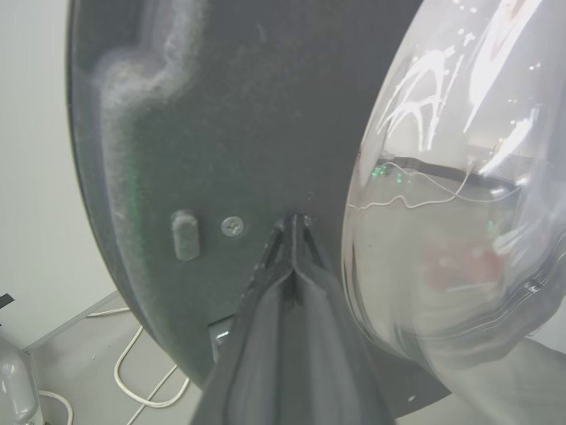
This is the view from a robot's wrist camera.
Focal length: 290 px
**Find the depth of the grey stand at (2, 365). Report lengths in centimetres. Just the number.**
59.7

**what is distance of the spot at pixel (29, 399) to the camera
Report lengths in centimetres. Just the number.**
57.1

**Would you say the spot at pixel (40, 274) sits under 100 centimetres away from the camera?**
yes

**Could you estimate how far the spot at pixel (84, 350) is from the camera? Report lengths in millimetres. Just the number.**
739

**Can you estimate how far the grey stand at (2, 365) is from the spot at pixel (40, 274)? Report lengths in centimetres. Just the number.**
18.8

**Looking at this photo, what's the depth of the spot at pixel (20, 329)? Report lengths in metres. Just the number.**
0.670

